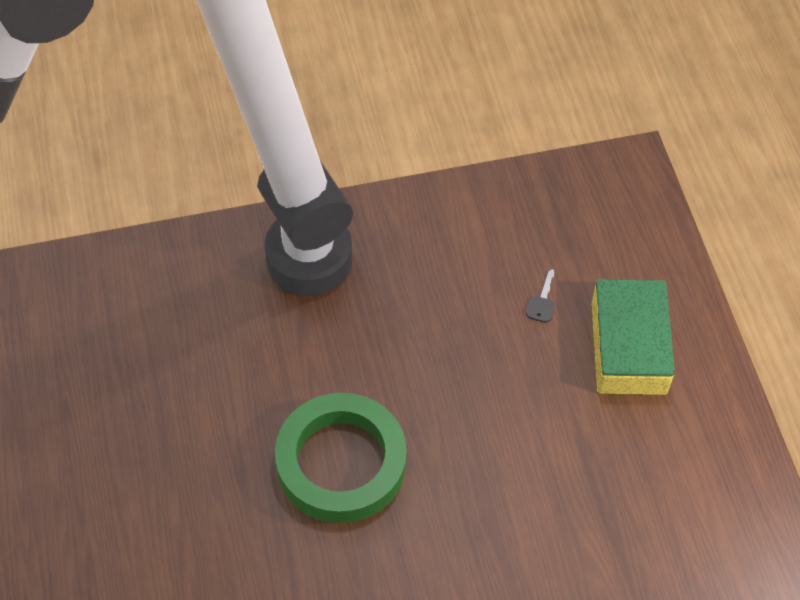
### I'd like the distance from the camera to the key @ (x=542, y=303).
roughly 138 centimeters

### I'd like the distance from the camera to the sponge @ (x=632, y=337).
roughly 132 centimeters

### I'd like the distance from the camera to pixel (x=591, y=114).
roughly 238 centimeters

### I'd like the distance from the camera to pixel (x=579, y=363).
roughly 135 centimeters

### I'd like the distance from the camera to pixel (x=789, y=570).
roughly 125 centimeters

